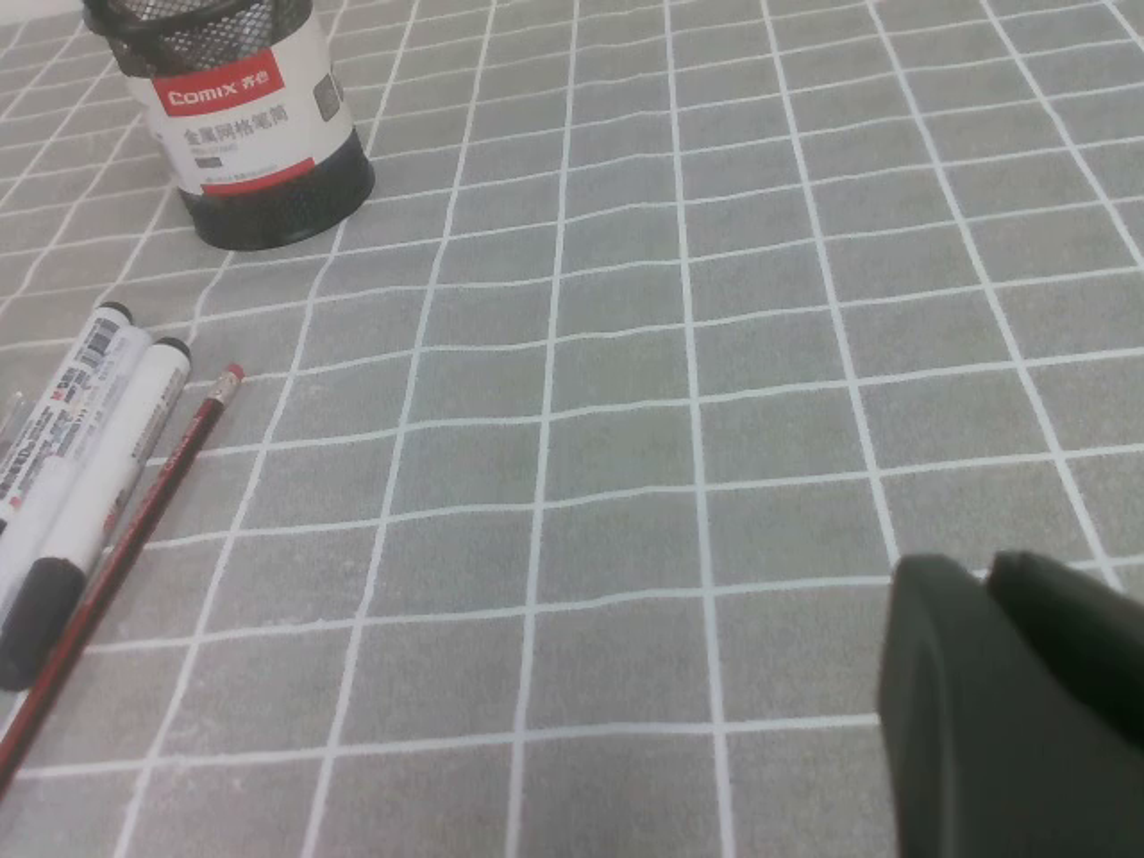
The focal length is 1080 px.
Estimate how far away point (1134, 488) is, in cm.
28.5
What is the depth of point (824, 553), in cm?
28.9
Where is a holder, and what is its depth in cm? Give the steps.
Pixel: (251, 127)
Edge pixels: (153, 134), (332, 70)
Size in the image = sqrt((332 - 153)^2 + (134 - 70)^2) = 190 px
True size ≈ 7.7 cm
Depth = focal length * true size / size in the image = 1080 * 7.7 / 190 = 43.8 cm
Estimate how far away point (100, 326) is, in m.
0.40
